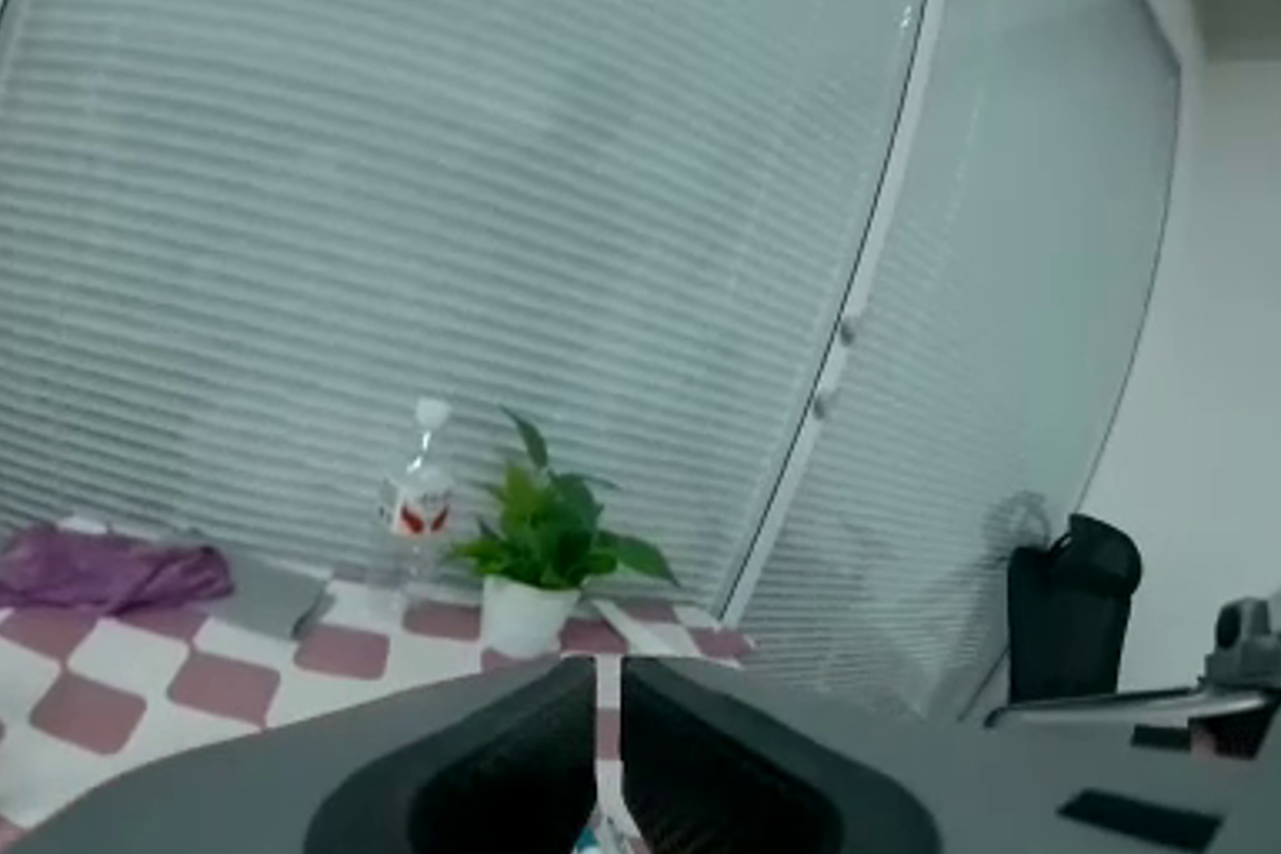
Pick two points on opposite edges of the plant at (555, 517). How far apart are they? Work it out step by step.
True size: about 18.8 cm
Edges: (491, 492), (665, 560)
Size in the image = sqrt((665 - 491)^2 + (560 - 492)^2) = 187 px
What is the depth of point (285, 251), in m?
0.452
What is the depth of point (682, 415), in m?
0.632
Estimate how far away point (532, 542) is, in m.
0.451
